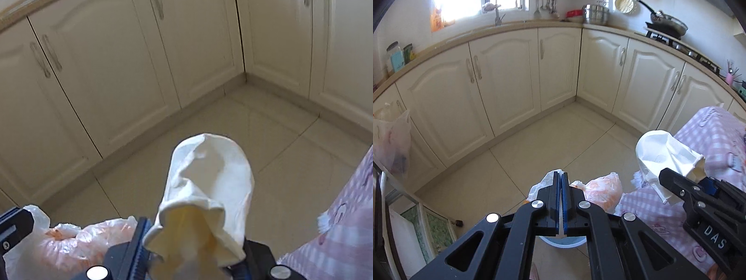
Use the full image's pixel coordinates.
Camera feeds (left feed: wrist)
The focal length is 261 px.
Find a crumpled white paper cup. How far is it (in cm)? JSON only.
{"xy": [205, 206], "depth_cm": 8.3}
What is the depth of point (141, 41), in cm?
90.2
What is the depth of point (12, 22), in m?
0.581
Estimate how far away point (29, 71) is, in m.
0.704
